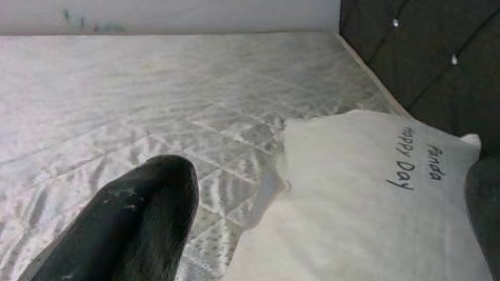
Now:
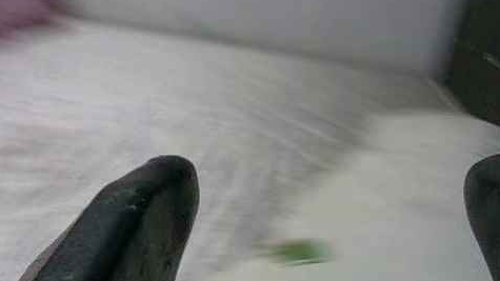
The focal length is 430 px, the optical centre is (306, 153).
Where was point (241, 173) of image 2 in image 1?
hidden
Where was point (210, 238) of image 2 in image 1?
out of view
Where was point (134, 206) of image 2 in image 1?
on the gripper
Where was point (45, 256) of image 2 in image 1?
on the gripper
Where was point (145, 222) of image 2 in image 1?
on the gripper
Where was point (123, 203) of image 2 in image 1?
on the gripper
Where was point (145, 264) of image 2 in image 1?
on the gripper
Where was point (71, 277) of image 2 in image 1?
on the gripper
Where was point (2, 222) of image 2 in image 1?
out of view
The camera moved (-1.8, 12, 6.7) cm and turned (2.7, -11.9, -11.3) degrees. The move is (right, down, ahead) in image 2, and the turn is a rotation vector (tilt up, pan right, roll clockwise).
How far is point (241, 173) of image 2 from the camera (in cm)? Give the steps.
Match in image 1: hidden, so can't triangulate
Estimated depth ≈ 55.0 cm
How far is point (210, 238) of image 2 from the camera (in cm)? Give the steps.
Match in image 1: out of view, so can't triangulate
Estimated depth ≈ 44.2 cm
